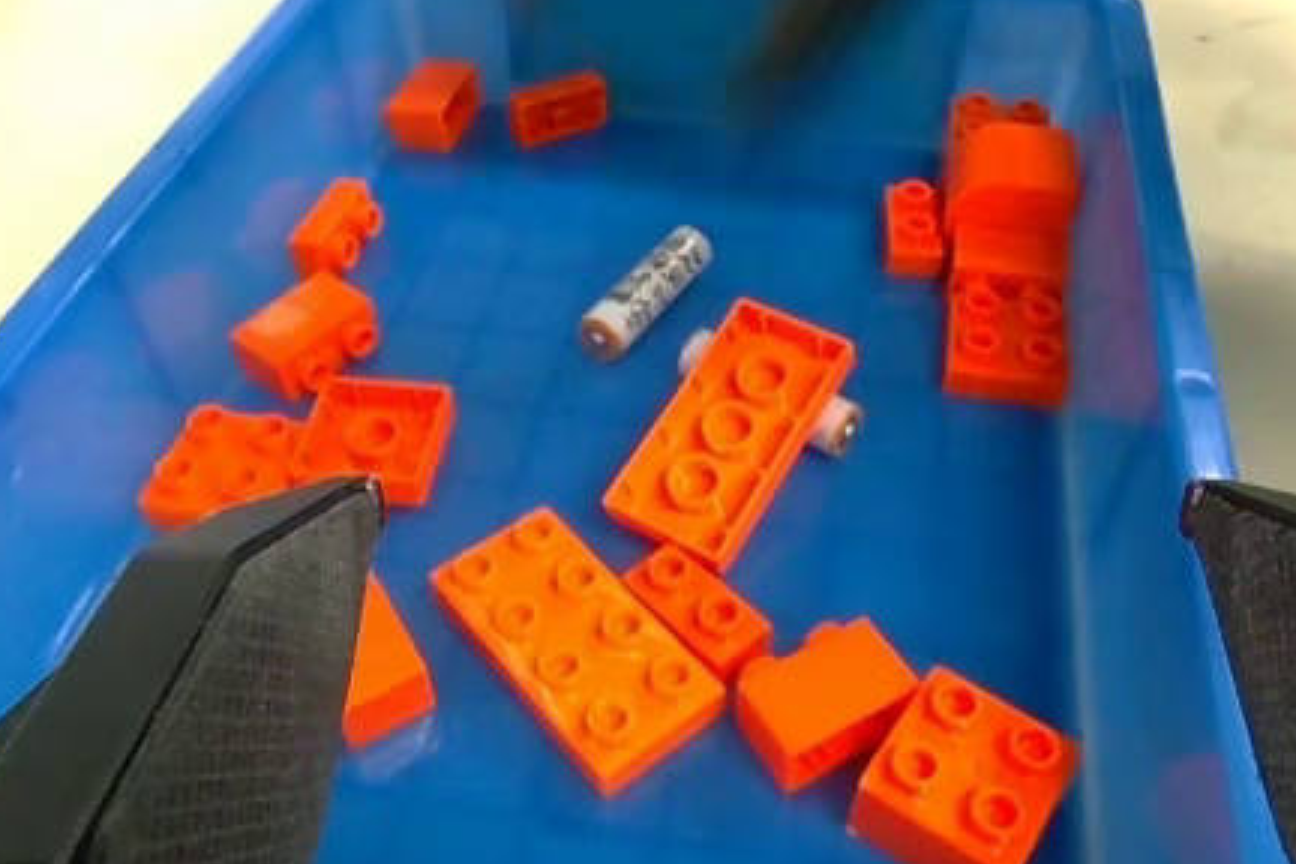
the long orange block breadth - 32 mm
